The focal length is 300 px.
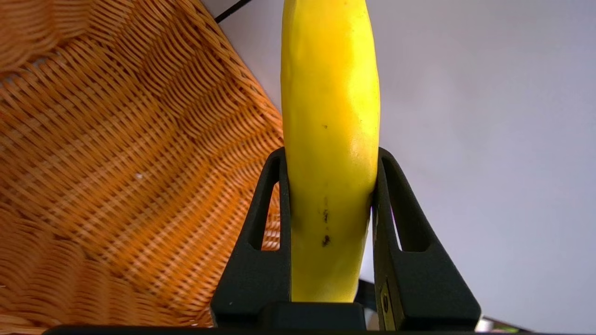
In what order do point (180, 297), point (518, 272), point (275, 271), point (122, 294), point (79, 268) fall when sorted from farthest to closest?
1. point (518, 272)
2. point (180, 297)
3. point (122, 294)
4. point (79, 268)
5. point (275, 271)

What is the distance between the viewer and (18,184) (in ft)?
0.609

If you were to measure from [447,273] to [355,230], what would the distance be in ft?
0.124

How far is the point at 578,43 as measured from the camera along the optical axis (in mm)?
143

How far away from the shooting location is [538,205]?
227mm

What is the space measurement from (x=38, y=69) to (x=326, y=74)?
0.208 m

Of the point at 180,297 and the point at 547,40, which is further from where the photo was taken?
the point at 180,297

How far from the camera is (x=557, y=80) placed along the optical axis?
0.158m

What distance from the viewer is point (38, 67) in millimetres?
193

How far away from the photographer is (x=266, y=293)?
0.230 ft

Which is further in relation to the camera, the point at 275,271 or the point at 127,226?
the point at 127,226

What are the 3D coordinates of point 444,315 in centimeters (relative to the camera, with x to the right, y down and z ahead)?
(3.1, 3.1, 6.4)

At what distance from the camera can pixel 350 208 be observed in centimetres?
10.3

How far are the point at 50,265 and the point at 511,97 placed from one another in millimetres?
285

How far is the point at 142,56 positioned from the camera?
221 mm

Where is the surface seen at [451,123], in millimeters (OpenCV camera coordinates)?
(99, -30, 198)

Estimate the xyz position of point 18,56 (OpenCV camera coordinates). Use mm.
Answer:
(-169, -68, 180)

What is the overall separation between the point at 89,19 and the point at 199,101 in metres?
0.086

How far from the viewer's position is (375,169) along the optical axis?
0.104 meters

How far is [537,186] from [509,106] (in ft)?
0.256

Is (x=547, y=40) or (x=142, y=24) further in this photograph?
(x=142, y=24)

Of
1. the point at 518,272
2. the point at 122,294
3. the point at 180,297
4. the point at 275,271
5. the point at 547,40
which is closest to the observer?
the point at 275,271

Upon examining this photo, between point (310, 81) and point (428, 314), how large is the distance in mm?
67
